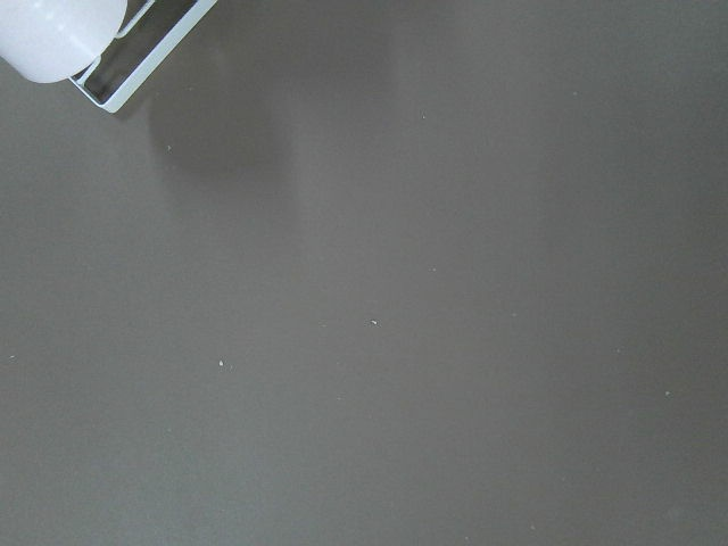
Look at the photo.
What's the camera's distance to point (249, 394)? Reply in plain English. The depth is 36.3 centimeters.
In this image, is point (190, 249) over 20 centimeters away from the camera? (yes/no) Yes
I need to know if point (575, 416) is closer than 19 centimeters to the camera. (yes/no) No
